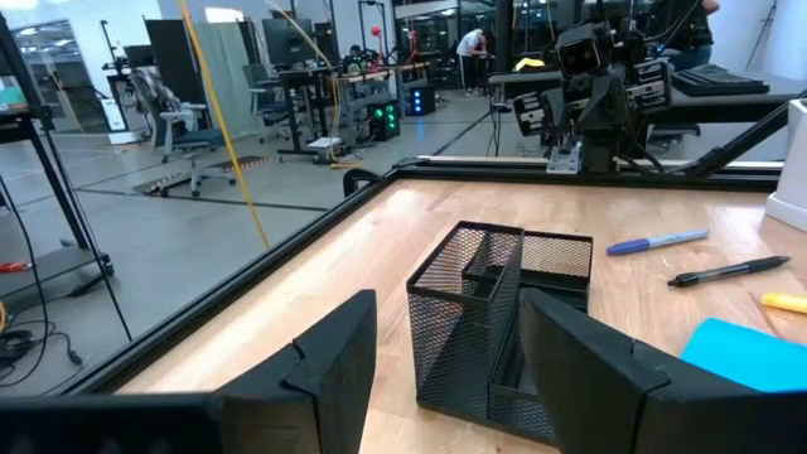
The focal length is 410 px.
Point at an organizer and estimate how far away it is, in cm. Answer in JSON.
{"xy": [492, 259], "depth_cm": 32.8}
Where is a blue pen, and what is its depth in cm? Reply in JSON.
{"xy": [632, 246], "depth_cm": 46.6}
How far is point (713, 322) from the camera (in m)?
0.33
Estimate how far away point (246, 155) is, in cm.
512.9
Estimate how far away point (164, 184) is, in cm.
402.6
